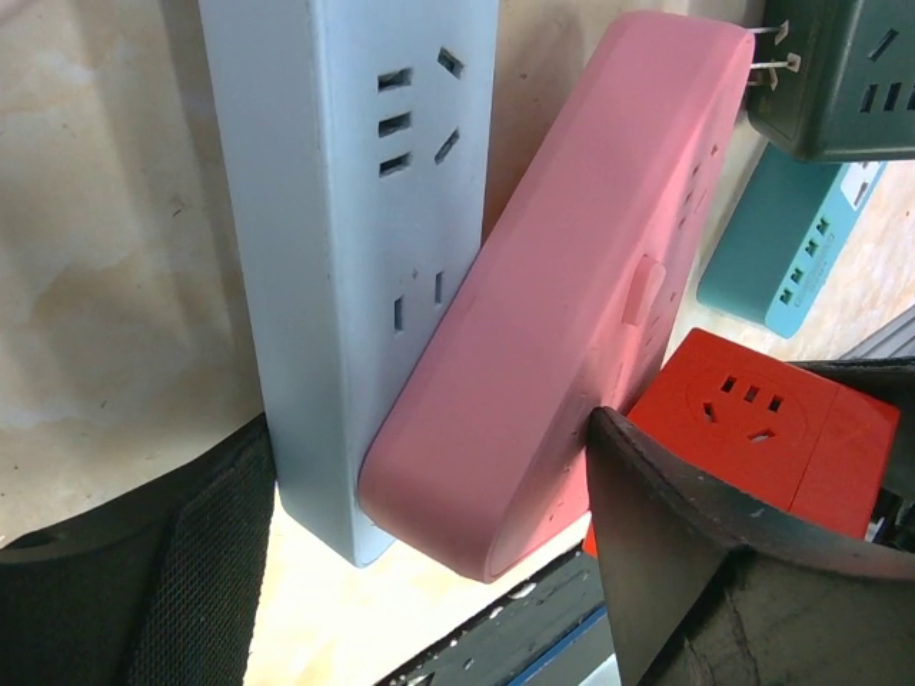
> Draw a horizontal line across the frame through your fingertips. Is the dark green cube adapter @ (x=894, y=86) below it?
No.
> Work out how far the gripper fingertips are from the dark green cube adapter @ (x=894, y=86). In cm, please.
16.8 centimeters.
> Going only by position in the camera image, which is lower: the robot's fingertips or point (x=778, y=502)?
Point (x=778, y=502).
